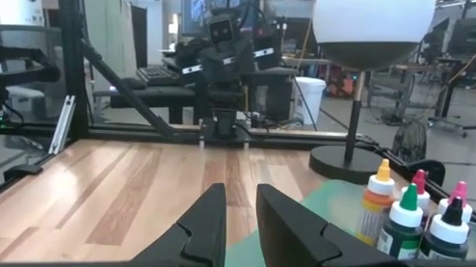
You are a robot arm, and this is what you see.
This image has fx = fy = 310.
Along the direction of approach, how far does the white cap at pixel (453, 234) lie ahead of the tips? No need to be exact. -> I'd say 138 mm.
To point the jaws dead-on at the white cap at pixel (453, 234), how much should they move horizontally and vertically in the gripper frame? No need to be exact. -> In gripper coordinates, pointing the fingers straight at the white cap at pixel (453, 234) calls for a shift of 209 mm right and 121 mm down.
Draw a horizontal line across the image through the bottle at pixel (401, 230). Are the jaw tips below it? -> No.
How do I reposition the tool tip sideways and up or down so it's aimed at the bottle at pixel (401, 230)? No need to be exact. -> The move is 178 mm right and 135 mm down.
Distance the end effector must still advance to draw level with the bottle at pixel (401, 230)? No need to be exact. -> 162 mm more.
